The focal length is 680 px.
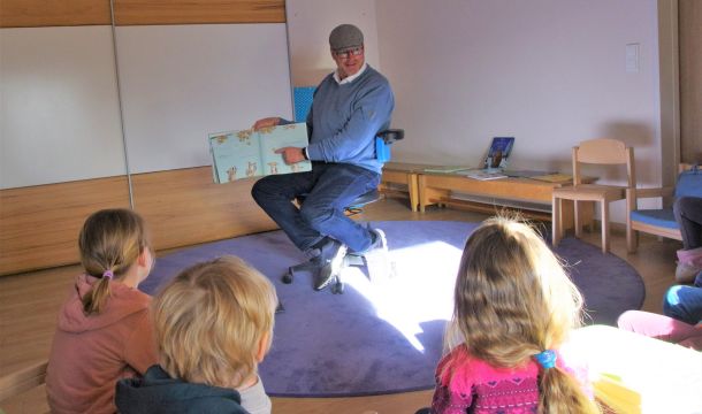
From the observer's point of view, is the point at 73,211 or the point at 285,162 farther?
the point at 73,211

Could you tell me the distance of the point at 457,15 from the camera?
18.7 feet

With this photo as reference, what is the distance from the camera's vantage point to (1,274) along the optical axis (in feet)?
14.7

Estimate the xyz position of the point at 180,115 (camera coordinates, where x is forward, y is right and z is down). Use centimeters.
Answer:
(485, -122, -65)

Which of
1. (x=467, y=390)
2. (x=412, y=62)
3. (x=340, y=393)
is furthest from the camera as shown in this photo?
(x=412, y=62)

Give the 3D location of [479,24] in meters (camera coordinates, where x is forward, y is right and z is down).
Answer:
(5.48, 1.03, -1.47)

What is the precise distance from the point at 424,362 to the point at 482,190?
2731 mm

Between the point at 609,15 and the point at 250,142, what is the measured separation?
8.26 ft

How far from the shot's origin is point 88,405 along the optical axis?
5.08ft

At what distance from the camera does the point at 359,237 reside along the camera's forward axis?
3.74 m

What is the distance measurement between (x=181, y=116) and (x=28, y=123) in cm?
99

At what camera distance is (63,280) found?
14.1ft

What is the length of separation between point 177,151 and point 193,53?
70 centimetres

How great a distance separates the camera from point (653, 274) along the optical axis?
3.53 m

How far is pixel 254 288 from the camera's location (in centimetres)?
122

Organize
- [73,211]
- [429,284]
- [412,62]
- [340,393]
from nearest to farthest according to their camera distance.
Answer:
[340,393], [429,284], [73,211], [412,62]

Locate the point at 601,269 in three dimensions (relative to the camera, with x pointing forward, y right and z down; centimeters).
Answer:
(367, 135, 34)

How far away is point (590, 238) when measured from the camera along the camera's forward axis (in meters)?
4.43

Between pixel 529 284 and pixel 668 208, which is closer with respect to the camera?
pixel 529 284

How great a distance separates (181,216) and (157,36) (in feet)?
4.23

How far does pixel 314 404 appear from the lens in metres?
2.37

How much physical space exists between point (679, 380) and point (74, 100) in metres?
4.16

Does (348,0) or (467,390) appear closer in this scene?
(467,390)
